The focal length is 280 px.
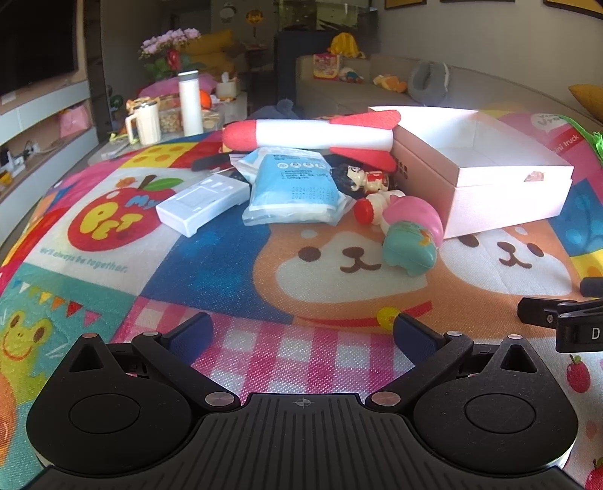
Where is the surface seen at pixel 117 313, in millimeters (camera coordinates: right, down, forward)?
(-124, 43, 157)

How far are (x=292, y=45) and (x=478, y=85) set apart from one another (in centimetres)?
173.1

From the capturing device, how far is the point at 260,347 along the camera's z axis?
146mm

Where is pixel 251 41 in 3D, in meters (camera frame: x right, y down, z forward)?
(-0.964, -3.992, 4.292)

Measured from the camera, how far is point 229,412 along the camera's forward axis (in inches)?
2.19

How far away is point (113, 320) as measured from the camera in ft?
0.499

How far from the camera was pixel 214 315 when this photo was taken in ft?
0.532

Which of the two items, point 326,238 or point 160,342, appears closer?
point 160,342

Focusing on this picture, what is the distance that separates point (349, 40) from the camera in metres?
1.993

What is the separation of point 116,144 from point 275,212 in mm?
987

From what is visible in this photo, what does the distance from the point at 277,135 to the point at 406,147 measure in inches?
4.88

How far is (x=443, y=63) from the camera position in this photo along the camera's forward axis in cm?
115.0

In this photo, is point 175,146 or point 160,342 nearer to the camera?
point 160,342

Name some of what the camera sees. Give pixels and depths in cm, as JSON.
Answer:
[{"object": "mug", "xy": [145, 124], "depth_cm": 74.8}, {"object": "red-and-white foam rocket", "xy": [313, 138], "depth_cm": 25.6}, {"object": "white power strip", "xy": [204, 205], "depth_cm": 22.5}, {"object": "red-capped bottle", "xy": [371, 209], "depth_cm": 22.0}, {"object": "blue tissue pack", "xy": [298, 187], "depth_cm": 20.4}, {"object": "tissue box", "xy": [228, 89], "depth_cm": 138.5}]

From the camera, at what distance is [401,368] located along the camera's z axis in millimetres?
135

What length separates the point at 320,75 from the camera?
6.384ft

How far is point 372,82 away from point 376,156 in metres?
1.958

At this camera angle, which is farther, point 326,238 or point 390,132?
point 390,132
